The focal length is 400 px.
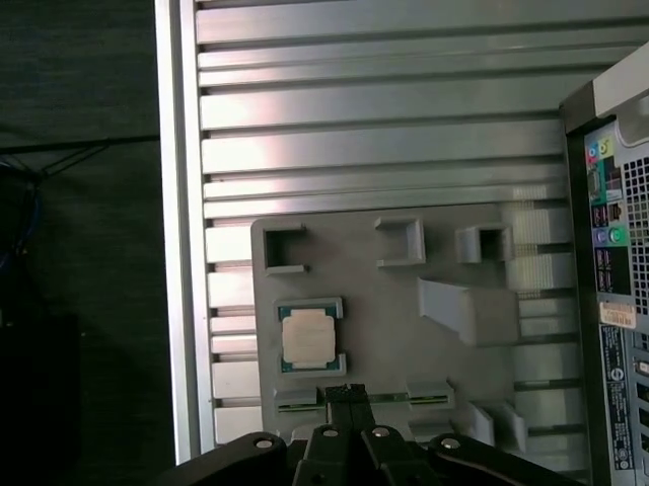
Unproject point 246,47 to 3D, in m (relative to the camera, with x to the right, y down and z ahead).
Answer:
(-0.069, -0.183, 0.364)

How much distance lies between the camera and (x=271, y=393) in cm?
34.5

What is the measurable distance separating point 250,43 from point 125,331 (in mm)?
1077

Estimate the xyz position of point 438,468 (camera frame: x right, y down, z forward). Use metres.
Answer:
(0.030, 0.057, 0.103)

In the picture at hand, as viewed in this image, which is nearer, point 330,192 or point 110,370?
point 330,192

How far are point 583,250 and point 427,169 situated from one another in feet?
0.480

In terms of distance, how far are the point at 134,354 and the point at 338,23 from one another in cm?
113.8

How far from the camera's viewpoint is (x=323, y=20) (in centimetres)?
36.1

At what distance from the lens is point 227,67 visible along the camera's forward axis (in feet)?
1.193

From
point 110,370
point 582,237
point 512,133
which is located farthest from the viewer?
point 110,370

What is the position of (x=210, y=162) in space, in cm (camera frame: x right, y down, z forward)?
(-10.0, -7.6, 36.0)

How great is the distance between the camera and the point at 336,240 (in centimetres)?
34.9

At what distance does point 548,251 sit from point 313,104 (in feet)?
0.805

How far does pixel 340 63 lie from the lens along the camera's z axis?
360 mm

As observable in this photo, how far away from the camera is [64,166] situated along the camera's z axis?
112.3cm

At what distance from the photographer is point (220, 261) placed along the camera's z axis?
0.359m

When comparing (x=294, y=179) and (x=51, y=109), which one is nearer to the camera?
(x=294, y=179)

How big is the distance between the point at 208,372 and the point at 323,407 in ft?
0.353

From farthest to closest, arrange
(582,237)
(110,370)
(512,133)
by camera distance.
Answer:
1. (110,370)
2. (512,133)
3. (582,237)

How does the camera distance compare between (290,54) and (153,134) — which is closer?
(290,54)

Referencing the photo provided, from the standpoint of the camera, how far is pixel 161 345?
3.915 feet

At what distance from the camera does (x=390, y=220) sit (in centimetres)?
31.1

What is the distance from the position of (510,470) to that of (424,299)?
0.802 feet
